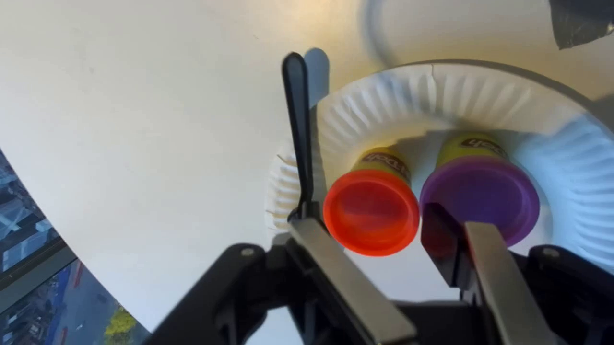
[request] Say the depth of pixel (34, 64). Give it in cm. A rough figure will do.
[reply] 28 cm
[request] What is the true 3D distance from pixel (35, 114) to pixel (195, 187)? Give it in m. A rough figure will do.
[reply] 0.16 m
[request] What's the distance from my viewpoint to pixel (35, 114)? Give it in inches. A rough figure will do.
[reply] 12 in
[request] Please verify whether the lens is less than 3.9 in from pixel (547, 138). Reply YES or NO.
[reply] NO
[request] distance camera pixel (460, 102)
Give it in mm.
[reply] 191 mm
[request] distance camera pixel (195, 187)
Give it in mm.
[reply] 288 mm
